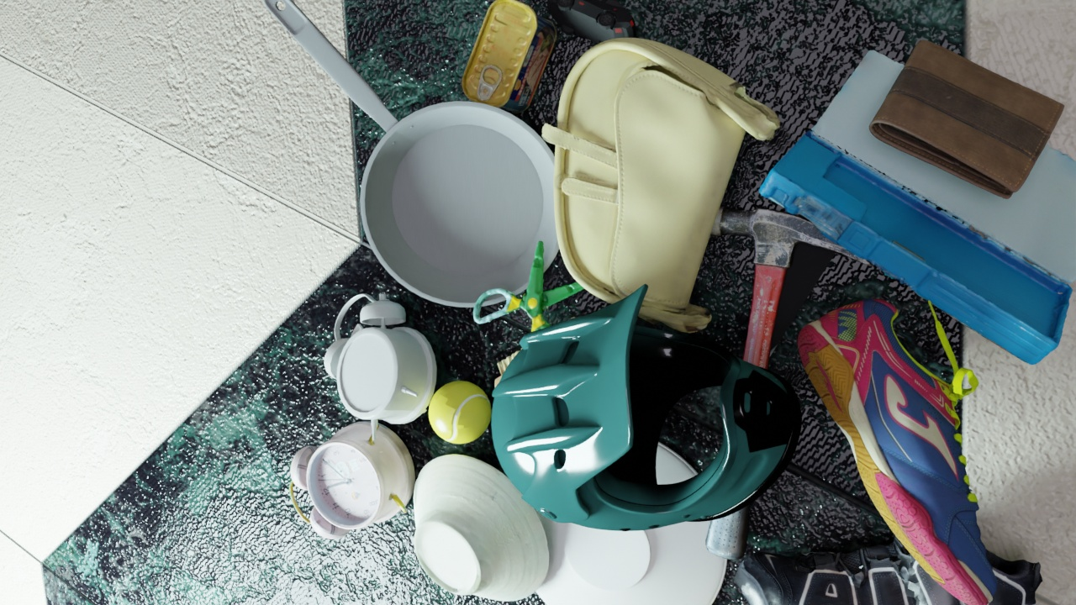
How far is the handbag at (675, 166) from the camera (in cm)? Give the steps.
Edges: (686, 53), (600, 299)
Actual size ~ 22.9 cm
Size in pixels = sqrt((686 - 600)**2 + (299 - 53)**2) = 261 px
Focal length ~ 770 px
Depth = focal length * actual size / size in pixels = 770 * 22.9 / 261 = 67.6 cm
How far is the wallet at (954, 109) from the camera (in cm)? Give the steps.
Edges: (892, 84), (1040, 155)
Actual size ~ 12.9 cm
Size in pixels = sqrt((1040 - 892)**2 + (155 - 84)**2) = 164 px
Depth = focal length * actual size / size in pixels = 770 * 12.9 / 164 = 60.6 cm
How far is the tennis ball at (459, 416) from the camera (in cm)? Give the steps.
Edges: (459, 380), (459, 444)
Actual size ~ 6.7 cm
Size in pixels = 444 - 380 = 64 px
Depth = focal length * actual size / size in pixels = 770 * 6.7 / 64 = 80.6 cm
